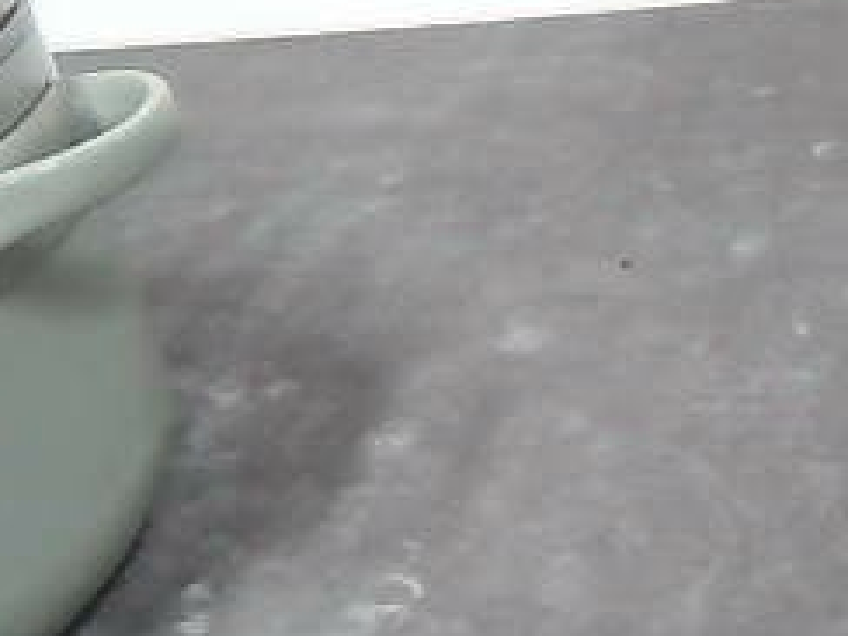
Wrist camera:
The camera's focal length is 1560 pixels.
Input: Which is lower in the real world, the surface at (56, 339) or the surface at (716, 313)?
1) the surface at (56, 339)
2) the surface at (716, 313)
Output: 2) the surface at (716, 313)
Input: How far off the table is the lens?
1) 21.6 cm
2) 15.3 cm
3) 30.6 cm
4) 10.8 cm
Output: 1) 21.6 cm
